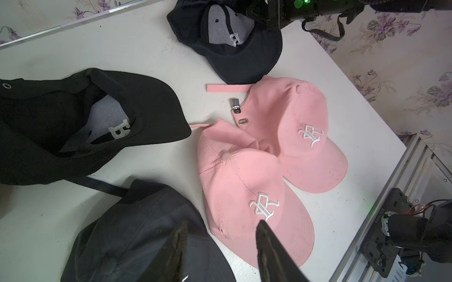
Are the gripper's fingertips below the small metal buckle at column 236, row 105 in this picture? Yes
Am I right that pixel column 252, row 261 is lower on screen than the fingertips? Yes
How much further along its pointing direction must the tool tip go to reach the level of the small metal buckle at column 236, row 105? 29.4 cm
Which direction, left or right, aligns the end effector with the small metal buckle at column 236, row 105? Right
